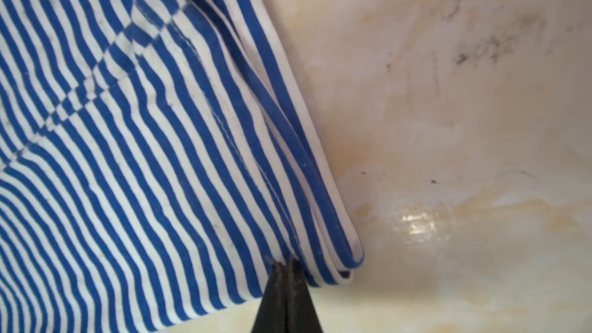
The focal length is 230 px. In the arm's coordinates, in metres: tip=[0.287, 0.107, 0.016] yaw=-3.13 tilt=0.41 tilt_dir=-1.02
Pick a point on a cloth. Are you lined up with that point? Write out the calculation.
Cloth: at (107, 159)
Spot straight below the gripper: (286, 267)
Offset right in the picture ~ -0.082 m
Offset up in the picture ~ 0.042 m
Picture right, in the arm's axes = (cos(yaw), sin(yaw)) = (cos(-3.13), sin(-3.13)) = (-1.000, -0.012)
Picture up, in the arm's axes = (-sin(yaw), cos(yaw)) = (0.012, -1.000)
Move = offset right * picture right + offset up * picture up = -0.082 * (-1.000, -0.012) + 0.042 * (0.012, -1.000) = (0.083, -0.041) m
New position = tip + move = (0.287, 0.107) + (0.083, -0.041) = (0.370, 0.066) m
Length of the move = sqrt(0.083**2 + (-0.041)**2) = 0.093 m
Lined up (within 0.02 m)? 0.093 >= 0.02, so no
